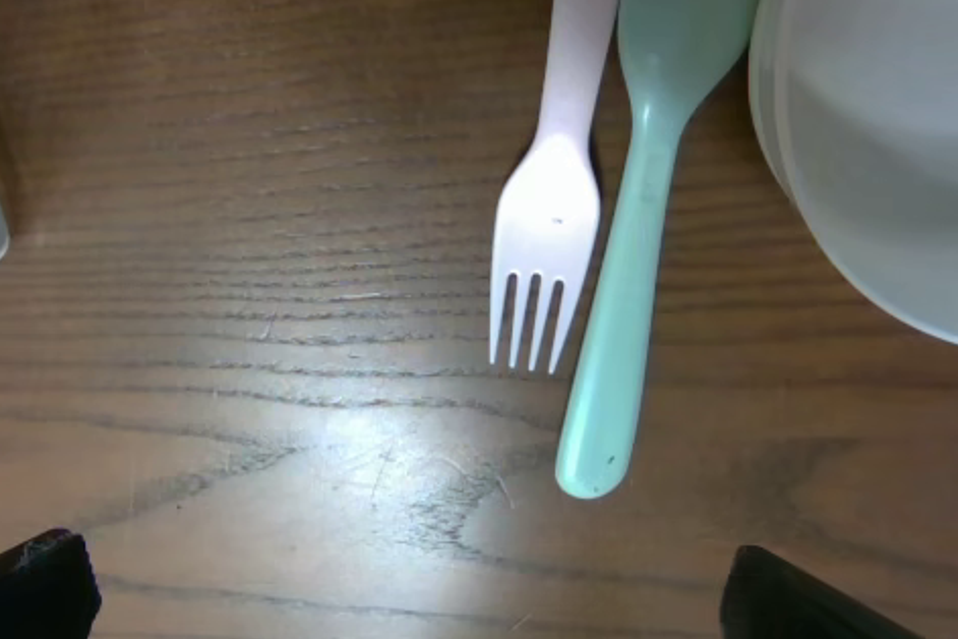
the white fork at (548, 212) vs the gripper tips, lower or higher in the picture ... higher
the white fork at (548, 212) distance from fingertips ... 4.1 inches
